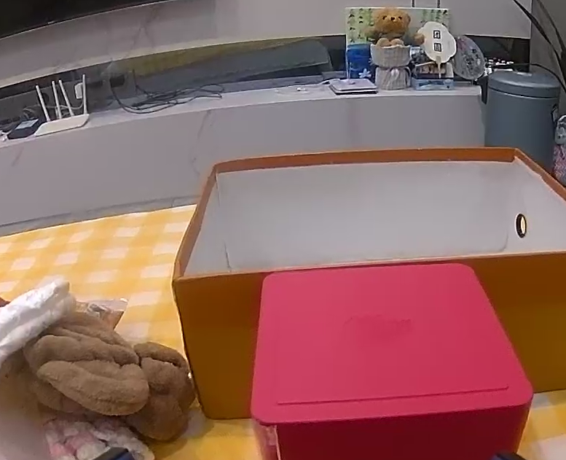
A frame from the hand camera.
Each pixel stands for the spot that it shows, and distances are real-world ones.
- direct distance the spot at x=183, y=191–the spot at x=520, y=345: 64 inches
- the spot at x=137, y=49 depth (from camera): 74 inches
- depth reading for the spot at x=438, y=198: 20 inches
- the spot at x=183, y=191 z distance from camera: 73 inches
